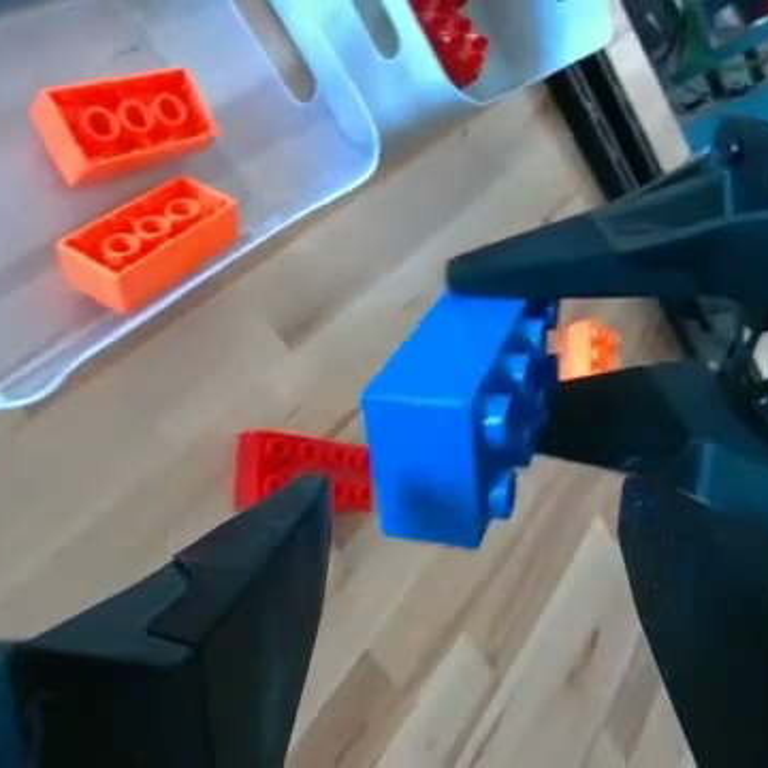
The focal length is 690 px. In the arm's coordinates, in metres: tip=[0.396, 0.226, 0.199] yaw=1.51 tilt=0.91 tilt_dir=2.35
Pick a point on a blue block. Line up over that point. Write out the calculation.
Blue block: at (455, 395)
Going straight down, the gripper lands at: (93, 556)
Offset right in the picture ≈ 0.009 m
Offset up in the picture ≈ 0.024 m
Picture right, in the arm's axes = (cos(yaw), sin(yaw)) = (cos(1.51), sin(1.51)) = (0.061, 0.998)
Picture up, in the arm's axes = (-sin(yaw), cos(yaw)) = (-0.998, 0.061)
Move = offset right · picture right + offset up · picture up = 0.009 · (0.061, 0.998) + 0.024 · (-0.998, 0.061) = (-0.023, 0.010) m
New position = tip + move = (0.396, 0.226) + (-0.023, 0.010) = (0.373, 0.236) m
Distance to move = √((-0.023)² + 0.010²) = 0.025 m
Lined up before moving (within 0.02 m)? 0.025 ≥ 0.02, so no
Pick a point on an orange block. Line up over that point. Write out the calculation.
Orange block: at (133, 254)
Going straight down, the gripper lands at: (93, 556)
Offset right in the picture ≈ -0.010 m (measured parallel to the ground, though from here the point appears right of the landing spot)
Offset up in the picture ≈ 0.111 m
Picture right, in the arm's axes = (cos(yaw), sin(yaw)) = (cos(1.51), sin(1.51)) = (0.061, 0.998)
Picture up, in the arm's axes = (-sin(yaw), cos(yaw)) = (-0.998, 0.061)
Move = offset right · picture right + offset up · picture up = -0.010 · (0.061, 0.998) + 0.111 · (-0.998, 0.061) = (-0.111, -0.003) m
New position = tip + move = (0.396, 0.226) + (-0.111, -0.003) = (0.285, 0.223) m
Distance to move = √((-0.111)² + (-0.003)²) = 0.111 m
Lined up before moving (within 0.02 m)? 0.111 ≥ 0.02, so no
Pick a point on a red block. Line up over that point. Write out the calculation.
Red block: at (276, 455)
Going straight down, the gripper lands at: (93, 556)
Offset right in the picture ≈ 0.065 m
Offset up in the picture ≈ 0.045 m
Picture right, in the arm's axes = (cos(yaw), sin(yaw)) = (cos(1.51), sin(1.51)) = (0.061, 0.998)
Picture up, in the arm's axes = (-sin(yaw), cos(yaw)) = (-0.998, 0.061)
Move = offset right · picture right + offset up · picture up = 0.065 · (0.061, 0.998) + 0.045 · (-0.998, 0.061) = (-0.041, 0.068) m
New position = tip + move = (0.396, 0.226) + (-0.041, 0.068) = (0.355, 0.294) m
Distance to move = √((-0.041)² + 0.068²) = 0.079 m
Lined up before moving (within 0.02 m)? 0.079 ≥ 0.02, so no
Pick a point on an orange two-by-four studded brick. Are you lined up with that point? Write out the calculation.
Orange two-by-four studded brick: at (587, 344)
Going straight down, the gripper lands at: (93, 556)
Offset right in the picture ≈ 0.301 m
Offset up in the picture ≈ 0.153 m
Picture right, in the arm's axes = (cos(yaw), sin(yaw)) = (cos(1.51), sin(1.51)) = (0.061, 0.998)
Picture up, in the arm's axes = (-sin(yaw), cos(yaw)) = (-0.998, 0.061)
Move = offset right · picture right + offset up · picture up = 0.301 · (0.061, 0.998) + 0.153 · (-0.998, 0.061) = (-0.134, 0.310) m
New position = tip + move = (0.396, 0.226) + (-0.134, 0.310) = (0.262, 0.536) m
Distance to move = √((-0.134)² + 0.310²) = 0.338 m
Lined up (within 0.02 m)? 0.338 ≥ 0.02, so no
